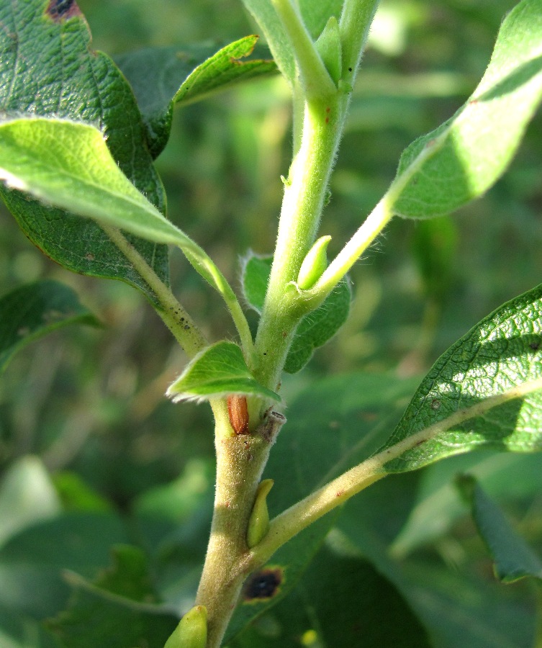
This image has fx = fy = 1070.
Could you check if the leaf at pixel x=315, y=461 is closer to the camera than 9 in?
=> Yes
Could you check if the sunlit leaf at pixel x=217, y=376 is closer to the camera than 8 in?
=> Yes
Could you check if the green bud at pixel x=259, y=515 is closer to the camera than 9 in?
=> Yes
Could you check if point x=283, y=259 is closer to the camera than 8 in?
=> Yes
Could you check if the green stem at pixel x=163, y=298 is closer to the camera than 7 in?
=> Yes
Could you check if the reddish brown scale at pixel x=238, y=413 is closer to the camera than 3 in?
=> No
